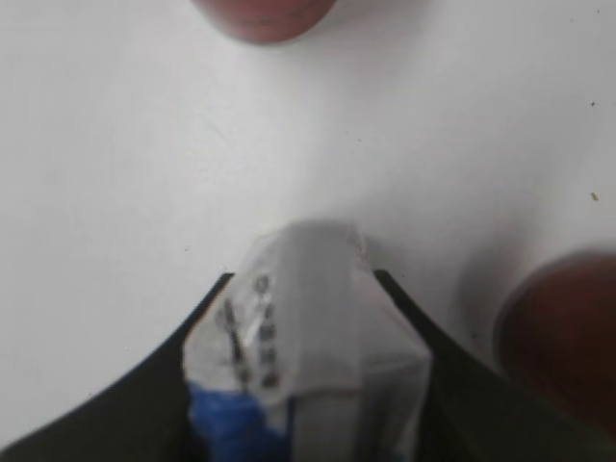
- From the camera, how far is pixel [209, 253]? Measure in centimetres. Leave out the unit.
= 17.0
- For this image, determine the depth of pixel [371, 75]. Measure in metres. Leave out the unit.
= 0.163
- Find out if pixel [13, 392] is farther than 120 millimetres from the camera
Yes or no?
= yes
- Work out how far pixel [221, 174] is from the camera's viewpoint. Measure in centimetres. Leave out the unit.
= 16.8
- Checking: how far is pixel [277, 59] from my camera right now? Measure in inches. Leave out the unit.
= 6.5
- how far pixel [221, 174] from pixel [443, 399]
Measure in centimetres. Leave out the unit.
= 11.9
